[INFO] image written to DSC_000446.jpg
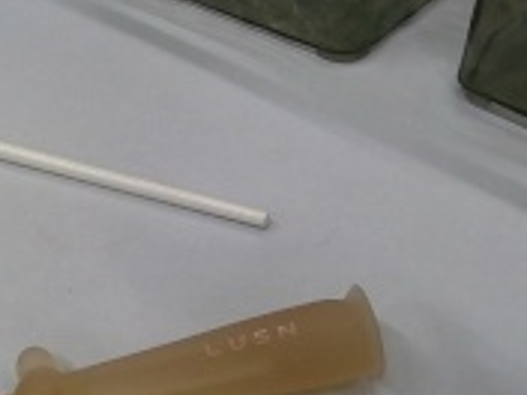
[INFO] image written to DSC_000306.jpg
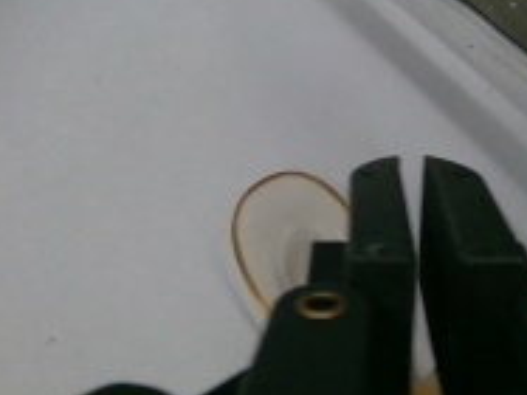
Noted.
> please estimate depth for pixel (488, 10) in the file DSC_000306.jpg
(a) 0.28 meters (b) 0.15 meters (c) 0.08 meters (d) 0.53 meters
b
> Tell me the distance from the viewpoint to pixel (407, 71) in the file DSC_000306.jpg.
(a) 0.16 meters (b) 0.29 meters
a
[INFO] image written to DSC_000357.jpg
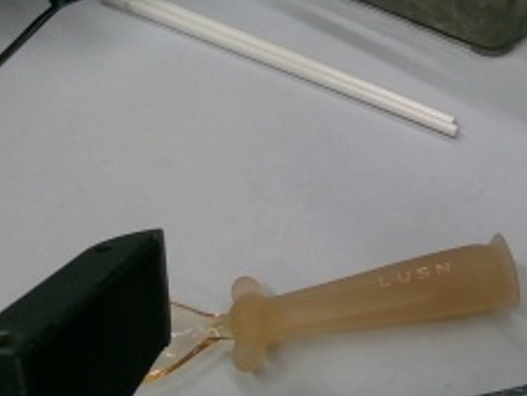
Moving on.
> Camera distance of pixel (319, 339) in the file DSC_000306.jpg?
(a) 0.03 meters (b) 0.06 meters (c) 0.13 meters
b
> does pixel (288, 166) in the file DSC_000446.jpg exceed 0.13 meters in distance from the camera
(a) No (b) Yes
b
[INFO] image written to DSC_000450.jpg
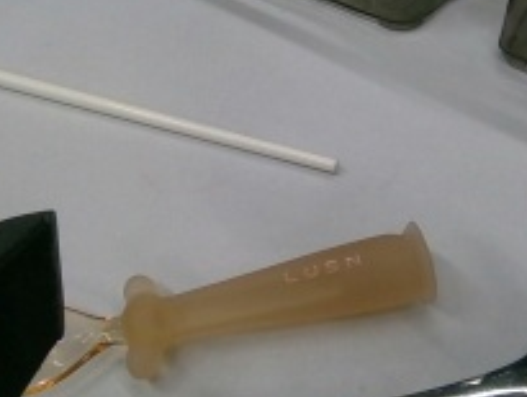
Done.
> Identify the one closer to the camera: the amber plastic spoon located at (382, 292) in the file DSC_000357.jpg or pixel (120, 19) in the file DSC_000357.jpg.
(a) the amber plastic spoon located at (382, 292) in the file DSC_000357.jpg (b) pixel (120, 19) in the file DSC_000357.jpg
a
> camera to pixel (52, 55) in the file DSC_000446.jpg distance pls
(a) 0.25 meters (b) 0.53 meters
a
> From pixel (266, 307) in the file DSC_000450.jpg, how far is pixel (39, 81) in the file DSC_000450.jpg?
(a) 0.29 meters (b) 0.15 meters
b
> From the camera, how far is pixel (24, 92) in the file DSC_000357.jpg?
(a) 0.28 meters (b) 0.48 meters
a
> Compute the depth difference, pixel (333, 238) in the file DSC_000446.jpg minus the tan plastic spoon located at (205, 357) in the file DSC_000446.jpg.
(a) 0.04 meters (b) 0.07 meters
a
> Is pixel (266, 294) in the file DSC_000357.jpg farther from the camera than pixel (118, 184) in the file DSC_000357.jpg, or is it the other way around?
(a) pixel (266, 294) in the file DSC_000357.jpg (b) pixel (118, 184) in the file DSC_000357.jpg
b
